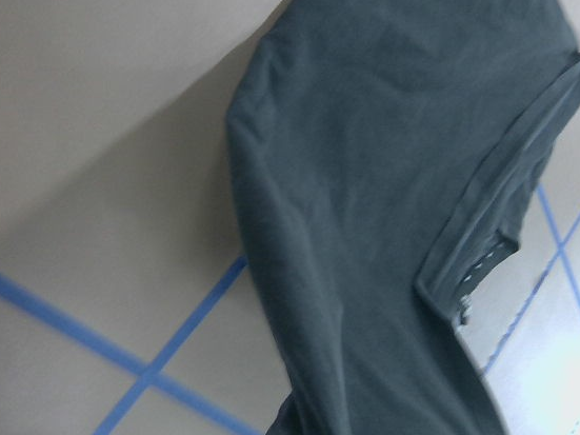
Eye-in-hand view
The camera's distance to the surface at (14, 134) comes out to 25.0 cm.
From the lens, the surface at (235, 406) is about 35.9 cm away.
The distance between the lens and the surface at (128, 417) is 31.1 cm.
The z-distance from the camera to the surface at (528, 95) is 47.3 cm.
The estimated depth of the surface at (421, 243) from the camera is 42.0 cm.
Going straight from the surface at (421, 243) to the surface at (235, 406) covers 20.2 cm.
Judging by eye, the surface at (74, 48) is 25.8 cm from the camera.
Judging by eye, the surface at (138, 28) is 27.3 cm from the camera.
